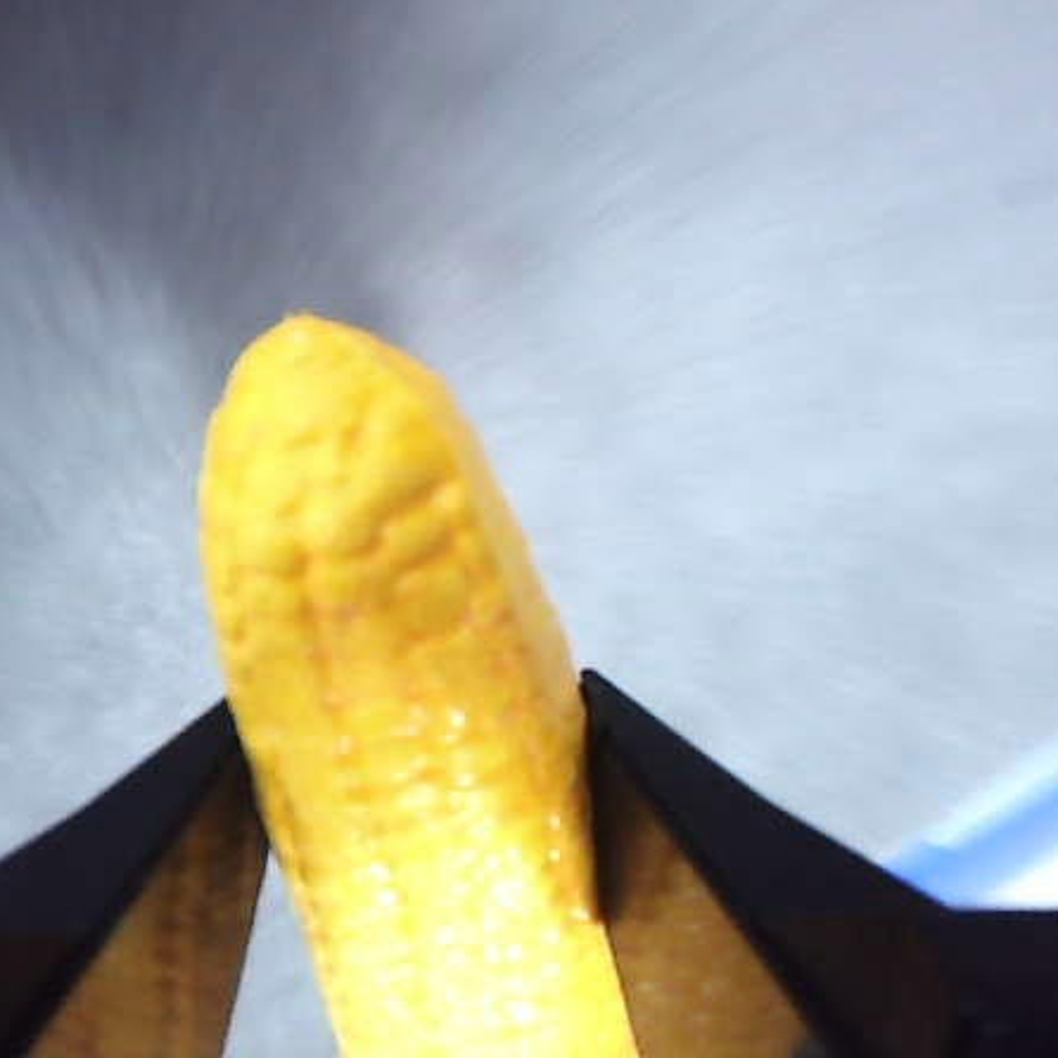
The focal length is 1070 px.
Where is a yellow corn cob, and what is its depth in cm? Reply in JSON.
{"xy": [404, 700], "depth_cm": 10.1}
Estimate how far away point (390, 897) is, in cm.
10.6
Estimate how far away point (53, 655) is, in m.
0.21
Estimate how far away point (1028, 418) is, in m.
0.23
